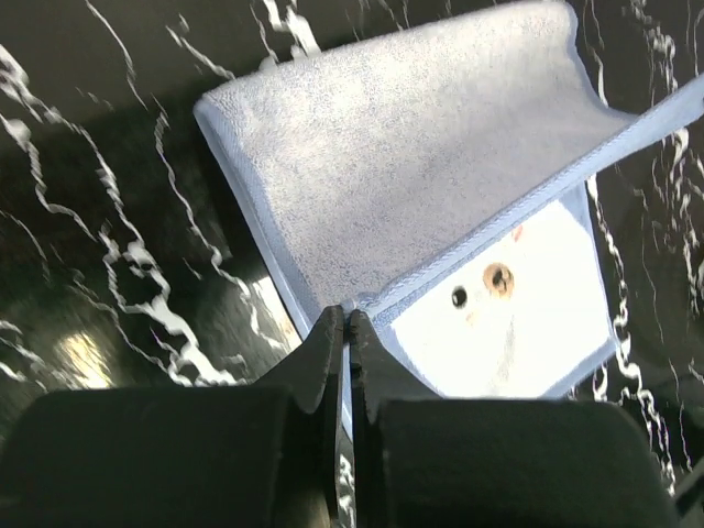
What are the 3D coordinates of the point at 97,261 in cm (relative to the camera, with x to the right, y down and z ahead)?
(-11.9, -0.3, 19.7)

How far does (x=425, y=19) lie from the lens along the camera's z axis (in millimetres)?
259

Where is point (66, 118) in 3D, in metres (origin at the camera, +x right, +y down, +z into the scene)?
(-0.126, -0.066, 0.186)

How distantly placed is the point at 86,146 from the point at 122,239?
0.043 metres

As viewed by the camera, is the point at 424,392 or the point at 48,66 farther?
the point at 48,66

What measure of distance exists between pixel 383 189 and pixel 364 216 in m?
0.021

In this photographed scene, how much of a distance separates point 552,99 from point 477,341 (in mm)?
173

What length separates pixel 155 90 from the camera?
20.0 centimetres

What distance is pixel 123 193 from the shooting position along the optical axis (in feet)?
0.652

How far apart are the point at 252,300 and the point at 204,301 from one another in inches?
0.98

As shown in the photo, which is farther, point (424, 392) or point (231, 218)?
point (231, 218)

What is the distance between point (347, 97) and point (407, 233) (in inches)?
3.21

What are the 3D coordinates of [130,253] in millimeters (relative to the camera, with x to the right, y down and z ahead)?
(-106, -7, 202)

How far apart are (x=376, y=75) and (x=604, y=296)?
0.887 feet

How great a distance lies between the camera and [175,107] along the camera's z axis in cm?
20.4

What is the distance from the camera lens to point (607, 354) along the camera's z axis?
0.370m

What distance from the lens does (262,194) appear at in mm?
204

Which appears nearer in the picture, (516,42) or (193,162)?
(193,162)

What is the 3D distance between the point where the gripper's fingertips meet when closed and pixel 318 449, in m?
0.098

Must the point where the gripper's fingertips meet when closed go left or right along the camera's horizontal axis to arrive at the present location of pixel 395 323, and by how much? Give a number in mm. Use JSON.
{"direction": "right", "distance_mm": 28}

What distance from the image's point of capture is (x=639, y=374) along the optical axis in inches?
15.69

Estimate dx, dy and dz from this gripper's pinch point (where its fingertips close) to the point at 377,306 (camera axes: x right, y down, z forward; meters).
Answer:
(0.011, -0.006, 0.004)

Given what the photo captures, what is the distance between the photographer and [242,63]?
21.6 cm

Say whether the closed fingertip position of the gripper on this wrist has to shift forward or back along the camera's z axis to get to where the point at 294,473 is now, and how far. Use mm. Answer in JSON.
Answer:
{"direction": "back", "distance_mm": 101}

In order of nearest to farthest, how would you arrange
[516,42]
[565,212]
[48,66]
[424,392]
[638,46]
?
[424,392], [48,66], [516,42], [565,212], [638,46]

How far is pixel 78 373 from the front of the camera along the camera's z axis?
19.8 centimetres

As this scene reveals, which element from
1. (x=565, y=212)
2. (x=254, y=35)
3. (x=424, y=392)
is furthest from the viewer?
(x=565, y=212)
